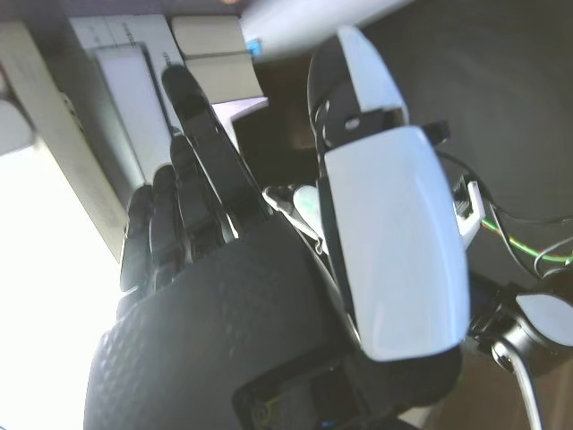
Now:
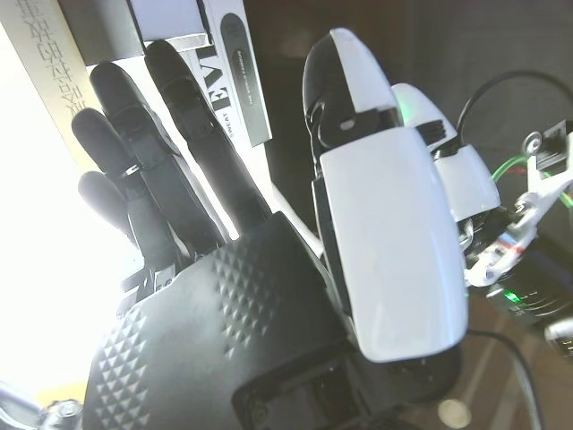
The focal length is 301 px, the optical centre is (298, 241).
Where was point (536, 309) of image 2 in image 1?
[472, 332]
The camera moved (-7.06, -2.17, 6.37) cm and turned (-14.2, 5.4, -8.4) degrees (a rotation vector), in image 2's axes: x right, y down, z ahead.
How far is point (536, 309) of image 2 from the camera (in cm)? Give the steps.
Same point in image 1: (472, 332)
Lens distortion: too large to triangulate
Depth ≈ 24.0 cm
